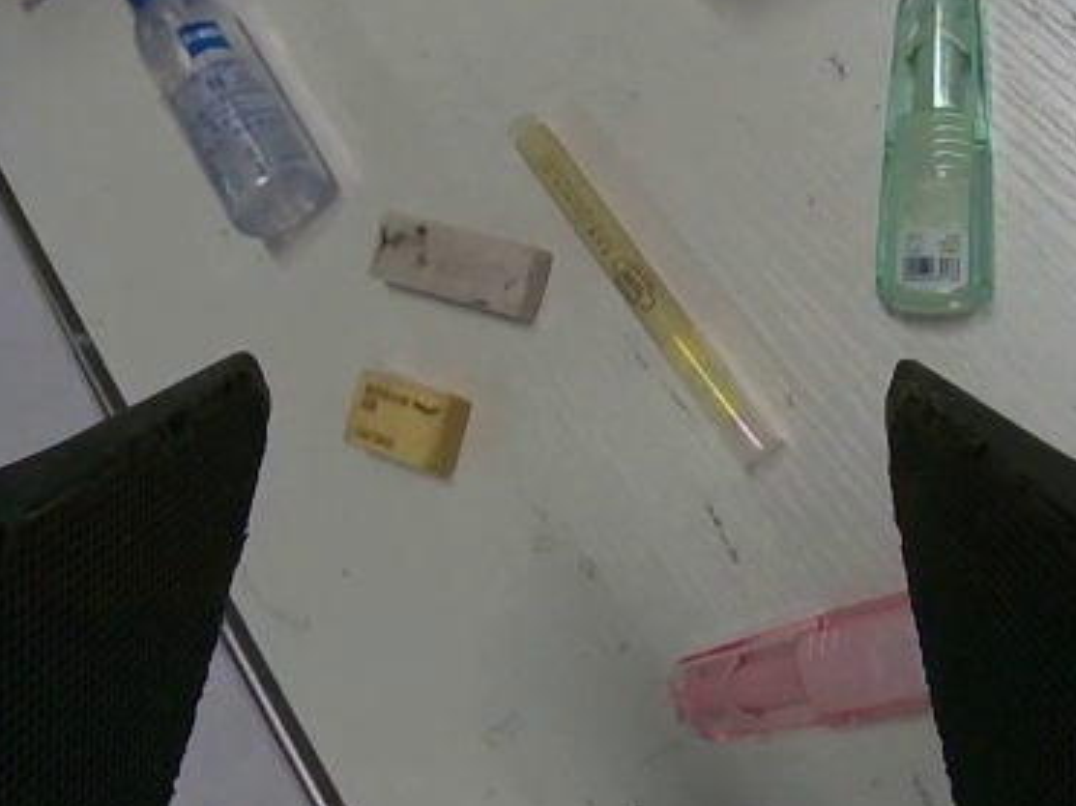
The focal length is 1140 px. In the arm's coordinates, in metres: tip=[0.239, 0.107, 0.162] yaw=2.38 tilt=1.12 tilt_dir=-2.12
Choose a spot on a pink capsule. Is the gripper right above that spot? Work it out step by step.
Pink capsule: at (810, 674)
Going straight down, the gripper lands at: (842, 431)
Gap right in the picture: about -0.007 m
Gap up in the picture: about -0.058 m
Picture right, in the arm's axes = (cos(yaw), sin(yaw)) = (cos(2.38), sin(2.38)) = (-0.724, 0.690)
Picture up, in the arm's axes = (-sin(yaw), cos(yaw)) = (-0.690, -0.724)
Move = gap right * picture right + gap up * picture up = -0.007 * (-0.724, 0.690) + (-0.058) * (-0.690, -0.724) = (0.045, 0.037) m
New position = tip + move = (0.239, 0.107) + (0.045, 0.037) = (0.284, 0.144) m
Length of the move = sqrt(0.045^2 + 0.037^2) = 0.058 m
Lined up (within 0.02 m)? 0.058 >= 0.02, so no
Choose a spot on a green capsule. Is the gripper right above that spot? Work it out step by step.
Green capsule: at (941, 143)
Going straight down, the gripper lands at: (842, 431)
Gap right in the picture: about 0.030 m
Gap up in the picture: about 0.067 m
Picture right, in the arm's axes = (cos(yaw), sin(yaw)) = (cos(2.38), sin(2.38)) = (-0.724, 0.690)
Picture up, in the arm's axes = (-sin(yaw), cos(yaw)) = (-0.690, -0.724)
Move = gap right * picture right + gap up * picture up = 0.030 * (-0.724, 0.690) + 0.067 * (-0.690, -0.724) = (-0.068, -0.028) m
New position = tip + move = (0.239, 0.107) + (-0.068, -0.028) = (0.171, 0.079) m
Length of the move = sqrt((-0.068)^2 + (-0.028)^2) = 0.074 m
Lined up (within 0.02 m)? 0.074 >= 0.02, so no
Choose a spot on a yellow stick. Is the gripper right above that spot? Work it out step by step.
Yellow stick: at (651, 288)
Going straight down, the gripper lands at: (842, 431)
Gap right in the picture: about -0.049 m
Gap up in the picture: about 0.038 m
Picture right, in the arm's axes = (cos(yaw), sin(yaw)) = (cos(2.38), sin(2.38)) = (-0.724, 0.690)
Picture up, in the arm's axes = (-sin(yaw), cos(yaw)) = (-0.690, -0.724)
Move = gap right * picture right + gap up * picture up = -0.049 * (-0.724, 0.690) + 0.038 * (-0.690, -0.724) = (0.009, -0.061) m
New position = tip + move = (0.239, 0.107) + (0.009, -0.061) = (0.248, 0.046) m
Length of the move = sqrt(0.009^2 + (-0.061)^2) = 0.062 m
Lined up (within 0.02 m)? 0.062 >= 0.02, so no
